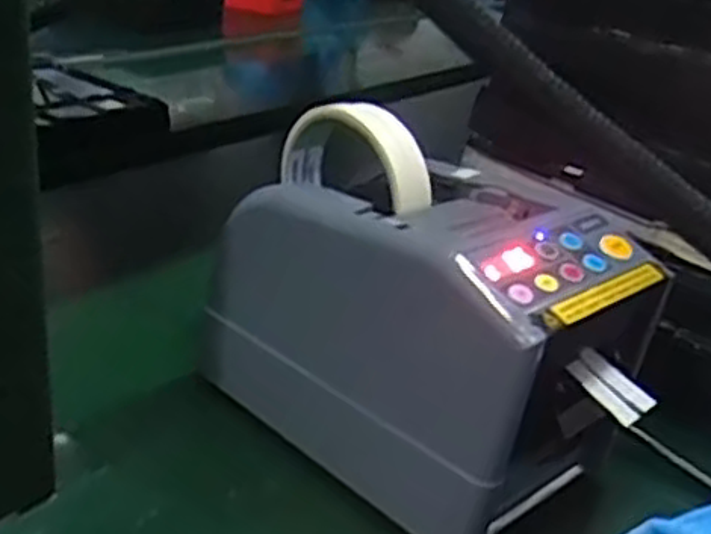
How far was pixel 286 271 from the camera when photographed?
1.360ft

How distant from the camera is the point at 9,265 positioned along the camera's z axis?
0.337 m

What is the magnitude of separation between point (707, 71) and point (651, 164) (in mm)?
58

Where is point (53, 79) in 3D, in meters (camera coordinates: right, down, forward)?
(-0.348, -0.217, 1.039)

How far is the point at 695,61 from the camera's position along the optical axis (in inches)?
19.02

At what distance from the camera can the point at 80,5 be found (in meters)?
1.502

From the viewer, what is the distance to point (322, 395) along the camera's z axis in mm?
410

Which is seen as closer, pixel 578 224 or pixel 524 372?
pixel 524 372

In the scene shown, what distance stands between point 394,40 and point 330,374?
152.6 centimetres

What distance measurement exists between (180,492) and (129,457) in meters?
0.034

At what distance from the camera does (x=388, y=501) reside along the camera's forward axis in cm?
39.0

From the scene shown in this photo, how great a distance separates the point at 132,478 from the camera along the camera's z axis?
0.414m

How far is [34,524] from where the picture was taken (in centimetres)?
38.2

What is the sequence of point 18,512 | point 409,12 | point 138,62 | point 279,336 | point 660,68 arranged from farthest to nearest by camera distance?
point 409,12, point 138,62, point 660,68, point 279,336, point 18,512

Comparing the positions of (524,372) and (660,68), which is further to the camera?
(660,68)

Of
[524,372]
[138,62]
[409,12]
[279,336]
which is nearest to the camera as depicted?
[524,372]

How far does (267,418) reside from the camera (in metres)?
0.443

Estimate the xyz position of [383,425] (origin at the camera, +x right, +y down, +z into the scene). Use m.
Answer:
(0.012, 0.068, 0.384)

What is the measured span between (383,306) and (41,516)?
0.169m

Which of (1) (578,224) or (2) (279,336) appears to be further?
(2) (279,336)

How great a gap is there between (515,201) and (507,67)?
0.171 meters

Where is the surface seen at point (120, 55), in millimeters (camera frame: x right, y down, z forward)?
(-411, -371, 1570)

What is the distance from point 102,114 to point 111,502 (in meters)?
0.598
